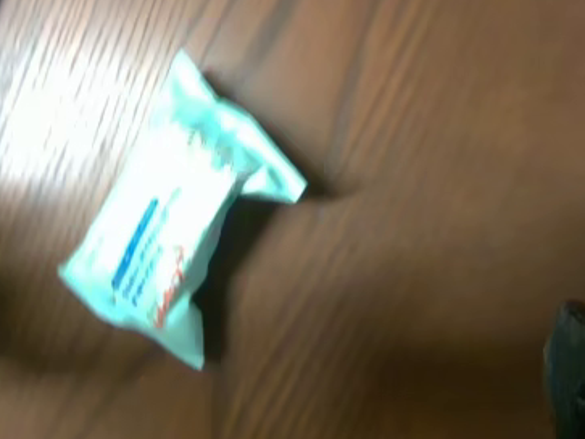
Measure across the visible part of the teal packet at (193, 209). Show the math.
Actual span ≈ 11.5 cm
Edges: (130, 328), (246, 112)
Apparent span = √((246 − 130)² + (328 − 112)²) = 245 px
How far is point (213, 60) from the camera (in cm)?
26.1
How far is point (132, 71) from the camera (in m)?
0.268
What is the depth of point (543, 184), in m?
0.238
